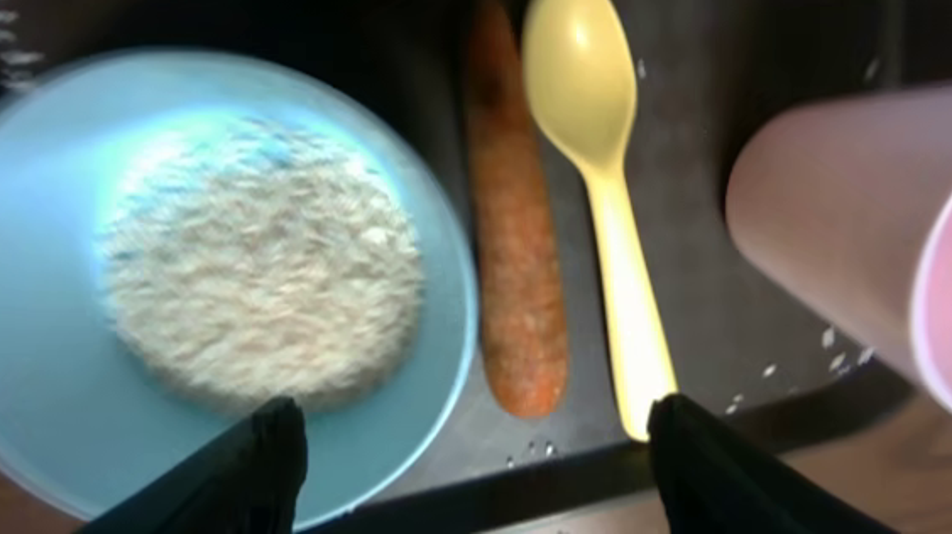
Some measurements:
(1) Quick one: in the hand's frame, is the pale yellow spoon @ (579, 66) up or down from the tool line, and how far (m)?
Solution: up 0.045 m
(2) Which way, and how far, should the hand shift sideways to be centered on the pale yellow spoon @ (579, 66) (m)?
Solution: right 0.031 m
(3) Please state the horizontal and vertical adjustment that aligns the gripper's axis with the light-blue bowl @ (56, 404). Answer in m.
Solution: left 0.109 m; down 0.032 m
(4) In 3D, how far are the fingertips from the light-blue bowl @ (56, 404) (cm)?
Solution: 12.0 cm
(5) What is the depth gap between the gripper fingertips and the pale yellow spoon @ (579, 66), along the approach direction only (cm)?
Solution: 9.3 cm
